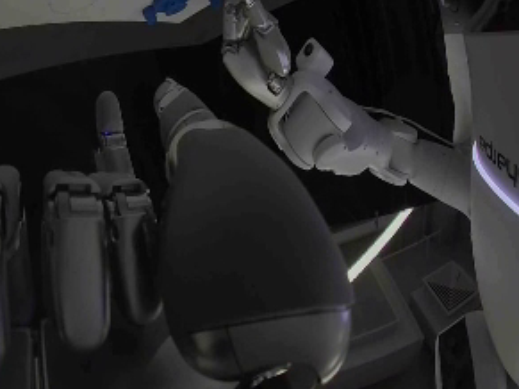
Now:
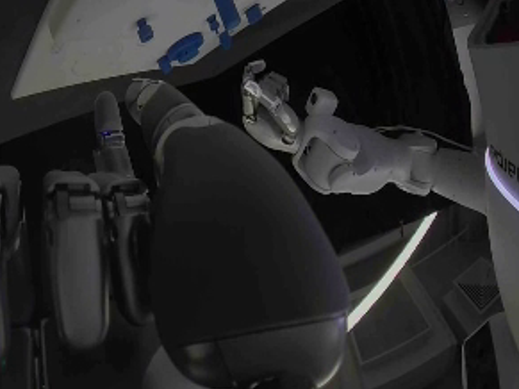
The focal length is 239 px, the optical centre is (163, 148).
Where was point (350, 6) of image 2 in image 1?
out of view
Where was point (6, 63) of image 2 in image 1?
out of view
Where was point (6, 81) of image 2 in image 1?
out of view
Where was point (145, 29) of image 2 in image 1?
out of view
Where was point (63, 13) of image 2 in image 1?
out of view
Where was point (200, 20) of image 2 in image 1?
out of view
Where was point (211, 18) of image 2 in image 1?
out of view
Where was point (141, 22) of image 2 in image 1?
out of view
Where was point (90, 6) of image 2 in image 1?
out of view
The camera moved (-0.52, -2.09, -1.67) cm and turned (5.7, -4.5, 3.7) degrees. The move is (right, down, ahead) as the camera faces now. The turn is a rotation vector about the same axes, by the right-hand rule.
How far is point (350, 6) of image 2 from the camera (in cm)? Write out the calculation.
Same point in image 1: out of view, so can't triangulate
Depth ≈ 100.9 cm
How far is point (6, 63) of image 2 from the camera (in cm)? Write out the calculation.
Same point in image 1: out of view, so can't triangulate
Depth ≈ 18.3 cm
